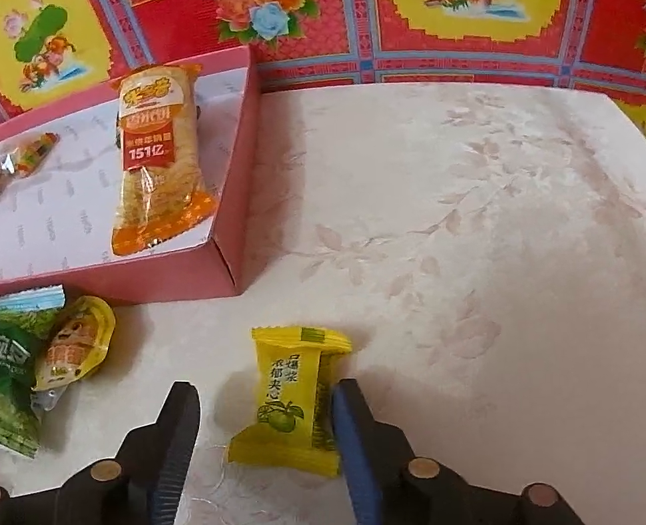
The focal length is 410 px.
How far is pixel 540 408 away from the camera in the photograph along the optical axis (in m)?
0.115

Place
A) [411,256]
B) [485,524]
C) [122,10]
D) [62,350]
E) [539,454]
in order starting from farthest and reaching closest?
[122,10] → [411,256] → [62,350] → [539,454] → [485,524]

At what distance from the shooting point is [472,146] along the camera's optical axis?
19.4cm

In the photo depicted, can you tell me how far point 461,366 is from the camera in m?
0.129

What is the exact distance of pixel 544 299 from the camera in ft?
0.453

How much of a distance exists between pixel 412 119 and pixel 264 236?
0.109m

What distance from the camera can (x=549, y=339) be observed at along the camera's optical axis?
12.9cm

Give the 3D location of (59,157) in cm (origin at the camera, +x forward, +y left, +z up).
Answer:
(24.3, 18.6, 7.9)

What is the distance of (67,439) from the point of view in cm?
12.3

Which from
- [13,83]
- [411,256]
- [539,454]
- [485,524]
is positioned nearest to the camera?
[485,524]

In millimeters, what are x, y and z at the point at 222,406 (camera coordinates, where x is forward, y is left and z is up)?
(129, 33, -49)

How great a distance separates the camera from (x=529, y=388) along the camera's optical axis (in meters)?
0.120

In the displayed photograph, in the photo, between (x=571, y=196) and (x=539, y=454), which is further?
(x=571, y=196)

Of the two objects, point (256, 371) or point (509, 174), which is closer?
point (256, 371)

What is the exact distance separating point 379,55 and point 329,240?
14.7cm

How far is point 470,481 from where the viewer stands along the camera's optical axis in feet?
0.347

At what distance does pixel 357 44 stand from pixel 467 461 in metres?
0.234

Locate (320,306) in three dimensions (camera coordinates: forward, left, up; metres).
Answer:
(0.150, 0.001, -0.016)

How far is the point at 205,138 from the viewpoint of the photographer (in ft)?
0.729

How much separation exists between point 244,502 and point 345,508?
0.103 feet

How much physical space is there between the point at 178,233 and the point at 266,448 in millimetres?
108

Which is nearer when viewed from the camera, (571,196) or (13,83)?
(571,196)

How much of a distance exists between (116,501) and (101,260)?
0.464 ft
